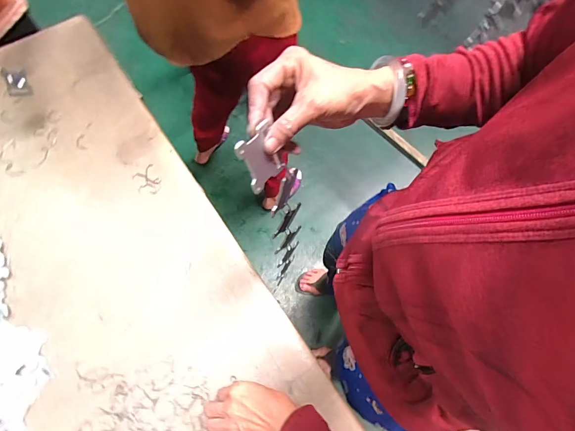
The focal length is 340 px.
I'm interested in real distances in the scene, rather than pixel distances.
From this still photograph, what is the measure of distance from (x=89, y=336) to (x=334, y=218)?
41.36 inches

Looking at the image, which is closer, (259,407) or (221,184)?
(259,407)

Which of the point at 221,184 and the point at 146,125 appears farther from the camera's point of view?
the point at 221,184

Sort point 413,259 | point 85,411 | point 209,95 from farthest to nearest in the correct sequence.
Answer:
point 209,95
point 85,411
point 413,259

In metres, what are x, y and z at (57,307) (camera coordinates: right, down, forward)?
(-0.361, 0.145, 0.531)

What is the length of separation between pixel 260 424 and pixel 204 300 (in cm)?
20.4

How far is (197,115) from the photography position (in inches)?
47.87

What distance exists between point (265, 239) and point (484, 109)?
1.09m

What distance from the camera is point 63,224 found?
58.3cm

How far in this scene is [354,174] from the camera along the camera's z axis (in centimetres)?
144.2

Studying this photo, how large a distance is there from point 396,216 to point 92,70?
709 mm

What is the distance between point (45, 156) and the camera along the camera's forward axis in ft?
2.07

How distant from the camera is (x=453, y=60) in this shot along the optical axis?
1.048ft

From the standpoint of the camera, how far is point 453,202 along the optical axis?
23.8 centimetres

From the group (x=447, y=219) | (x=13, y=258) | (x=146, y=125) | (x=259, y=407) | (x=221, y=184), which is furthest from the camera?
(x=221, y=184)

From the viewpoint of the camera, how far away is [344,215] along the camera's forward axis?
1.45 meters

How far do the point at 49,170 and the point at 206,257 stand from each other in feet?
1.11

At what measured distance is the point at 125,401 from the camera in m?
0.48

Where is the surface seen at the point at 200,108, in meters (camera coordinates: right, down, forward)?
(-0.306, -0.374, 1.188)

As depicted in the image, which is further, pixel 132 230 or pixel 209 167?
pixel 209 167

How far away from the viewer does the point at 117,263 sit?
1.847ft

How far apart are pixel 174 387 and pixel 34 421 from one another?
0.20 m

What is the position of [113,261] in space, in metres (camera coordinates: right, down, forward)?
(-0.290, 0.077, 0.565)
